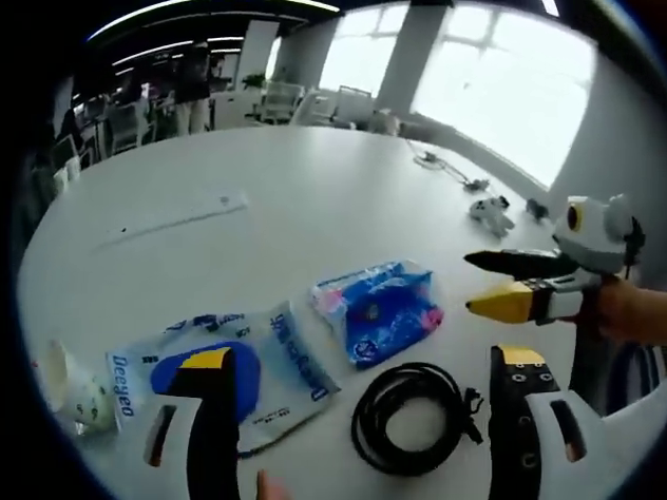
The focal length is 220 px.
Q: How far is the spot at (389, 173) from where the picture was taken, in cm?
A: 60.3 centimetres.
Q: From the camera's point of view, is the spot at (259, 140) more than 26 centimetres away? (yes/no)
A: Yes.
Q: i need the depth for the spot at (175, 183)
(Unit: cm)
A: 37.2 centimetres.
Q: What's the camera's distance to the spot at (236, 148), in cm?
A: 55.2 centimetres.
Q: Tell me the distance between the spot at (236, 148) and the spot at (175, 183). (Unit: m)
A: 0.240 metres.
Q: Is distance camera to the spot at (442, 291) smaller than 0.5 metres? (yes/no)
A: Yes.
